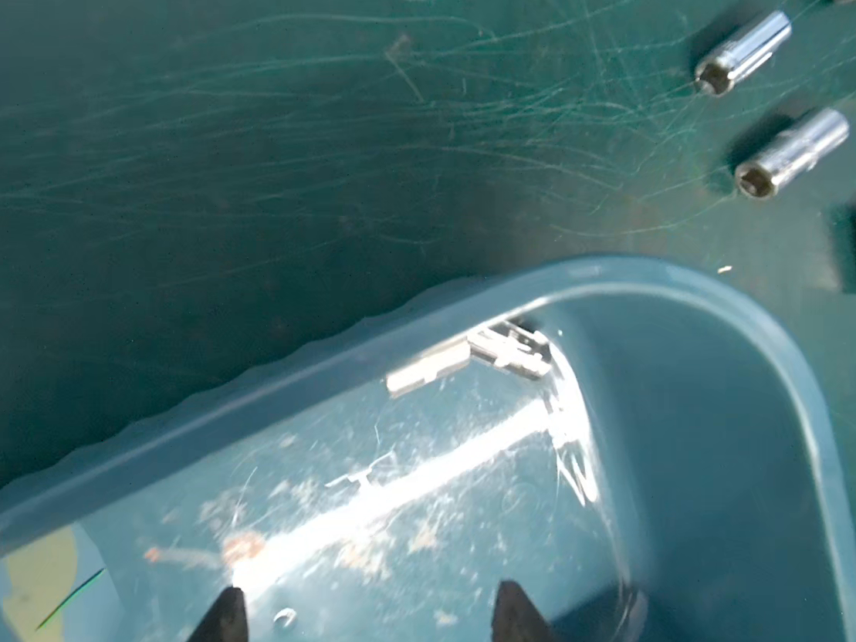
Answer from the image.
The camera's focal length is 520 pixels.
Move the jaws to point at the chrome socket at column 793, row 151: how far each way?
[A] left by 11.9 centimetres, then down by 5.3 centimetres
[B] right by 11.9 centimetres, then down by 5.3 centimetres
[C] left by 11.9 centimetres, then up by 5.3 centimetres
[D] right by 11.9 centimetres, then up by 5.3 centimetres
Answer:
D
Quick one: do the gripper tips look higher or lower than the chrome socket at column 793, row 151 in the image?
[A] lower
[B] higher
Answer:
A
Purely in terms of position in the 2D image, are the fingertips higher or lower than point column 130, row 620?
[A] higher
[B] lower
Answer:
A
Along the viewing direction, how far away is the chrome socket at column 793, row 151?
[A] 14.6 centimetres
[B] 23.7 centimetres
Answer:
A
